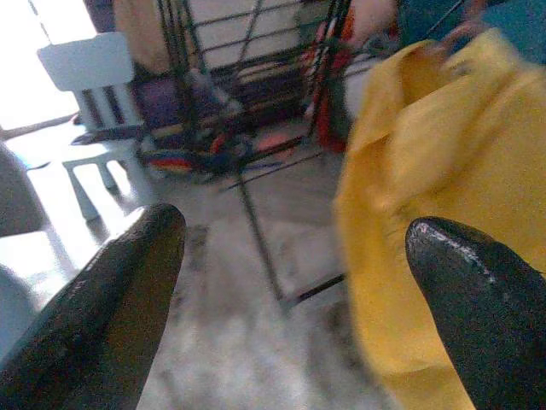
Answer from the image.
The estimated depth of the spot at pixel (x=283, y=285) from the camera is 1.028 m.
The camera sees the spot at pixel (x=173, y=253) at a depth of 0.092 m.
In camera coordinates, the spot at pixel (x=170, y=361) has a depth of 0.890 m.
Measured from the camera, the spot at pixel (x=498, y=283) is 0.067 m away.
